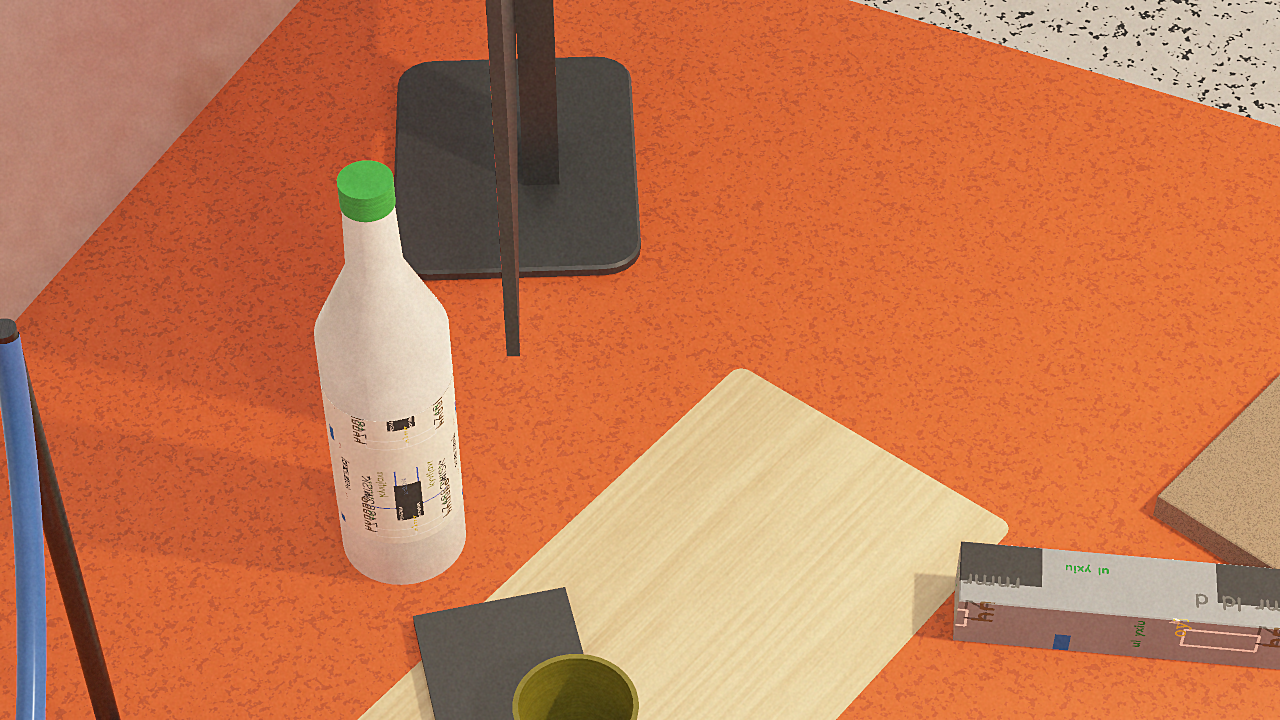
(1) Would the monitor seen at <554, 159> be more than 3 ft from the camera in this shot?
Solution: yes
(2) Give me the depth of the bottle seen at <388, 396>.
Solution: around 4.6 ft
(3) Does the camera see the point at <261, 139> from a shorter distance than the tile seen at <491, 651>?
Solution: no
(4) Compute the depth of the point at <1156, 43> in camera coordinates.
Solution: around 9.4 ft
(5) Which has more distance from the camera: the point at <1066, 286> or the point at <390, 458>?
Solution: the point at <1066, 286>
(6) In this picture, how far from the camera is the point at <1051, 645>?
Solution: around 4.9 ft
